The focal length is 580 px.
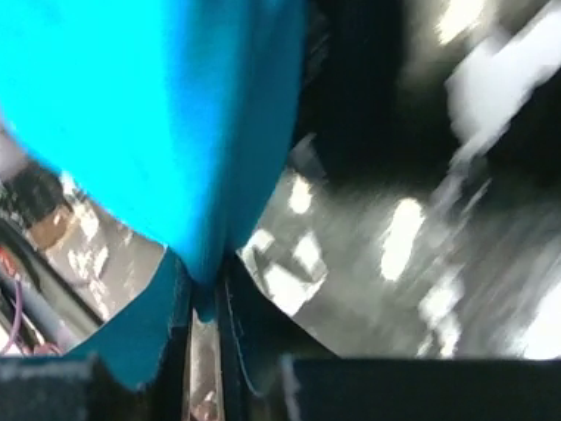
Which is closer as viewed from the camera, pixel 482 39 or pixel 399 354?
pixel 482 39

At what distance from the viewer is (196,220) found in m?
0.122

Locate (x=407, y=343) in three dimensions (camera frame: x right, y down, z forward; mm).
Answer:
(31, 33, 149)

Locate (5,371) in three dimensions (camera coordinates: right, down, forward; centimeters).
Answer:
(-1.6, 0.9, 3.3)

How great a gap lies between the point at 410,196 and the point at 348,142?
0.052 ft

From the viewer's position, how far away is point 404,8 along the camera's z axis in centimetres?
8.9

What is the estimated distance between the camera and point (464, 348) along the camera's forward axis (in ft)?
0.438

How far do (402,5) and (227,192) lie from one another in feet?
0.168

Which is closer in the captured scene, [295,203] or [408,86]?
[408,86]

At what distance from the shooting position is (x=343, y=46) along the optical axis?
0.102 meters

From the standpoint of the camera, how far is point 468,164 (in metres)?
0.100

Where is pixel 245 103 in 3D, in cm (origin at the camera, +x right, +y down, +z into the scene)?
(-0.7, -2.0, 10.9)

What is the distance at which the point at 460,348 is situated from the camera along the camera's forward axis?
0.442 feet

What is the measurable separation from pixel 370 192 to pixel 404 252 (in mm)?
15

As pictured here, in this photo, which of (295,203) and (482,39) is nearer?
(482,39)

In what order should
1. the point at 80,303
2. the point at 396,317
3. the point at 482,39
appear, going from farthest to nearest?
the point at 80,303, the point at 396,317, the point at 482,39

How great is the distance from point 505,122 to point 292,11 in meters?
0.039

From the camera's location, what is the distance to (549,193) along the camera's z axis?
93 mm

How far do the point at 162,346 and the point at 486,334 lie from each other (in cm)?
7.3

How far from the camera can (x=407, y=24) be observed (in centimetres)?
9.1

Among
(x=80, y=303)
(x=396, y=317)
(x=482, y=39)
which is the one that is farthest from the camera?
(x=80, y=303)

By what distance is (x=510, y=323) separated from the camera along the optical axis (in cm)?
11.8
